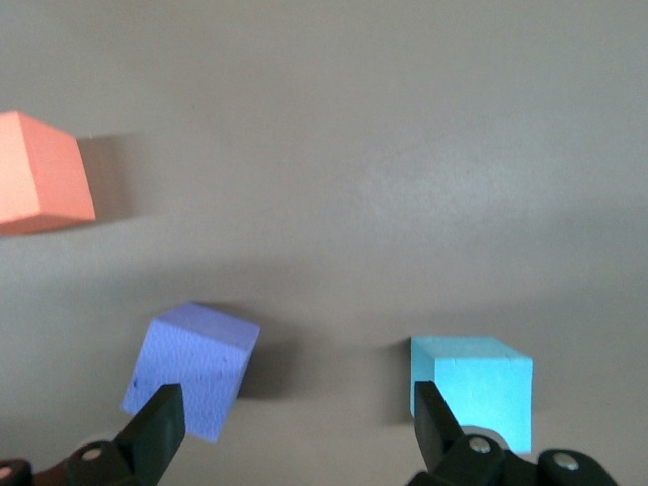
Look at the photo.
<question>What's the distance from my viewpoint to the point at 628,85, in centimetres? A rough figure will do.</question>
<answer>30 cm</answer>
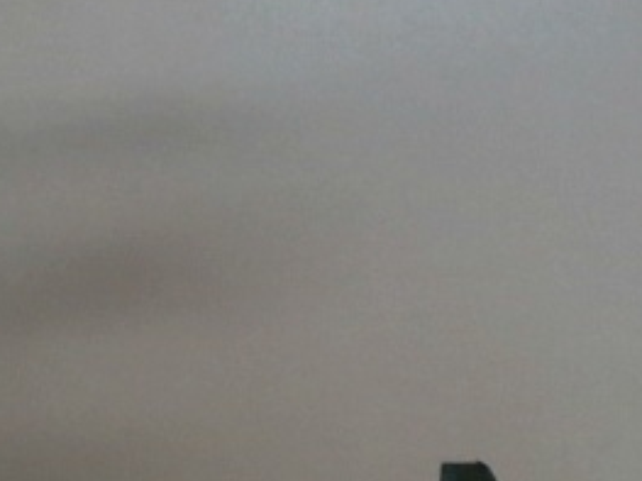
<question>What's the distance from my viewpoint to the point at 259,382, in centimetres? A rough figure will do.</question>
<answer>63 cm</answer>
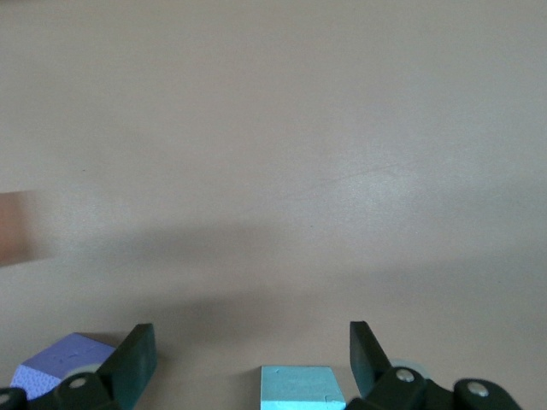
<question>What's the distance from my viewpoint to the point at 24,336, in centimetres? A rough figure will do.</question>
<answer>29 cm</answer>
